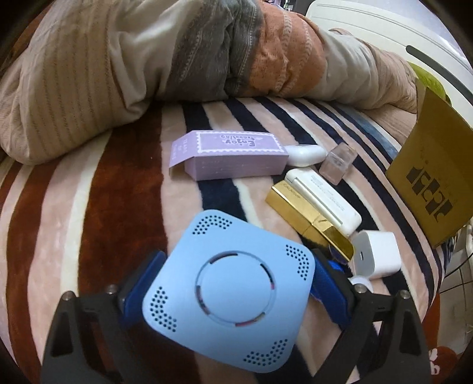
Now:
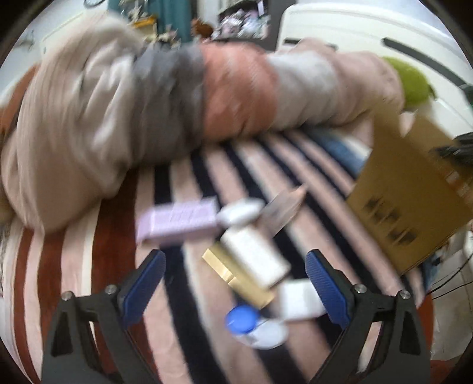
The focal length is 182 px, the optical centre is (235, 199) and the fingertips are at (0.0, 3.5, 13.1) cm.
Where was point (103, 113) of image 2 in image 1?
[161, 12]
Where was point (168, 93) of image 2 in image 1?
[226, 25]
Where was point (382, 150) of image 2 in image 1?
[430, 119]
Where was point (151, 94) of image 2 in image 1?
[215, 15]
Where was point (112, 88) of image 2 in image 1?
out of view
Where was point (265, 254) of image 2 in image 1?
[340, 199]
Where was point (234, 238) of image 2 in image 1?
[302, 178]
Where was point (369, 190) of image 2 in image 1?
[412, 161]
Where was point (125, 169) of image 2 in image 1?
[155, 94]
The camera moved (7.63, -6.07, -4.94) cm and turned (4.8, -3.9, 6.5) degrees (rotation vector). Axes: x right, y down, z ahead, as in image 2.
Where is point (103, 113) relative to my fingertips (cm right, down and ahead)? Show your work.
Match in image 1: (161, 12)
Lens distortion: too large to triangulate
Estimated depth ≈ 16.4 cm
Right of the camera ≈ -16.5 cm
Down from the camera ≈ -10.8 cm
Offset = (right, down, depth) - fingertips = (-16.5, -10.8, 16.4) - (0.0, 3.5, 13.1) = (-16.5, -14.3, 3.3) cm
Between the fingers? no
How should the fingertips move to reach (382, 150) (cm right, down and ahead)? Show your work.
Match in image 1: (430, 119)
Lens distortion: too large to triangulate
Estimated depth ≈ 15.6 cm
Right of the camera ≈ 17.2 cm
Down from the camera ≈ -5.7 cm
Offset = (right, down, depth) - fingertips = (17.2, -5.7, 15.6) - (0.0, 3.5, 13.1) = (17.2, -9.2, 2.5) cm
Between the fingers? no
